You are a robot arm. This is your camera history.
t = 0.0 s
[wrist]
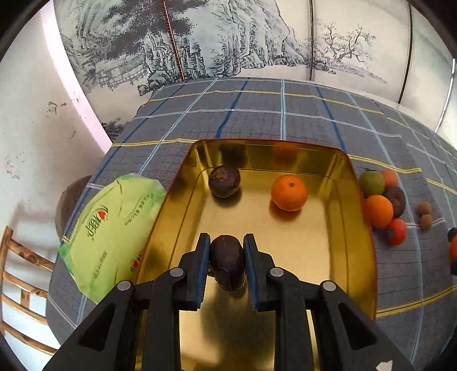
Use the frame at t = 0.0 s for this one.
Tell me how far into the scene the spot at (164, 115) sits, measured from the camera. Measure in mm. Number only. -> 355
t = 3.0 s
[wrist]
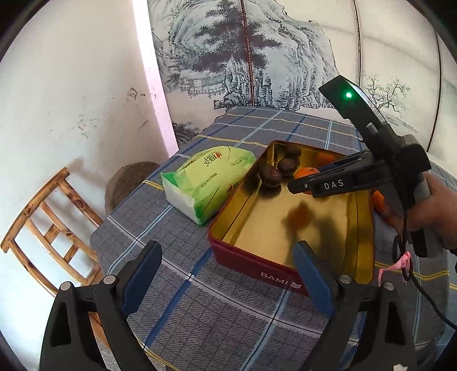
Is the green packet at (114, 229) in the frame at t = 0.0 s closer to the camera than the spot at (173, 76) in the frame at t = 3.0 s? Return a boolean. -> true
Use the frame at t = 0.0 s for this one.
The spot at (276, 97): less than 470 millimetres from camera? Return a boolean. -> true
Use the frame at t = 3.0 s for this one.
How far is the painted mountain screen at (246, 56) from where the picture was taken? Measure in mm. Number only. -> 593
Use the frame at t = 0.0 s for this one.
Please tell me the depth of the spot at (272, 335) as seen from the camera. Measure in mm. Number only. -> 110
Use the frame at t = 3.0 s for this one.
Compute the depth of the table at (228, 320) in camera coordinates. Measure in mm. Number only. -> 144
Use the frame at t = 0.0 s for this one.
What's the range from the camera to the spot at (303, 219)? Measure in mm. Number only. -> 173
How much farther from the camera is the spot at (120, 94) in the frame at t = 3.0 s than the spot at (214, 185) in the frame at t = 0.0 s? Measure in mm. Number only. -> 474
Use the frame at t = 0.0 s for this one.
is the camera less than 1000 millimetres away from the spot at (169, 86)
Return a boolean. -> true
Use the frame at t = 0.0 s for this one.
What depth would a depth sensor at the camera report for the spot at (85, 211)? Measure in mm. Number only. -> 128
